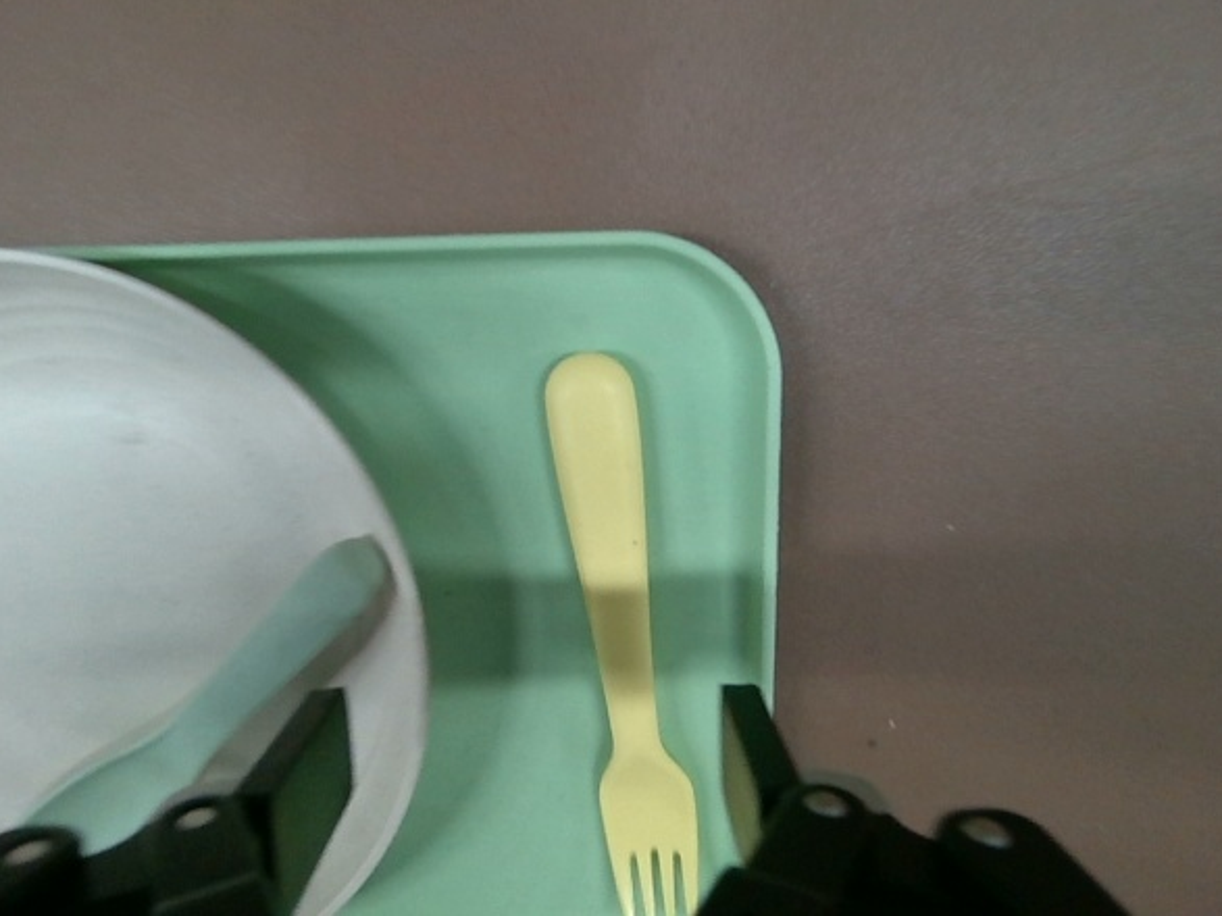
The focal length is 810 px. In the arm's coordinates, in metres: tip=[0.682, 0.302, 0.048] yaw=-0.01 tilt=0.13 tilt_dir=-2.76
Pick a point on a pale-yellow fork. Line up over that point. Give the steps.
Pale-yellow fork: at (623, 606)
Going straight down, the gripper lands at: (567, 615)
Gap right in the image ≈ 0.015 m
Gap up in the image ≈ 0.004 m
Image right, in the arm's axes = (cos(yaw), sin(yaw)) = (cos(-0.01), sin(-0.01)) = (1.000, -0.010)
Image up, in the arm's axes = (-sin(yaw), cos(yaw)) = (0.010, 1.000)
Move = gap right · image right + gap up · image up = 0.015 · (1.000, -0.010) + 0.004 · (0.010, 1.000) = (0.015, 0.004) m
Target = tip + move = (0.682, 0.302) + (0.015, 0.004) = (0.697, 0.306) m
Length of the move = √(0.015² + 0.004²) = 0.016 m
Lined up already (within 0.02 m)? 0.016 < 0.02, so yes
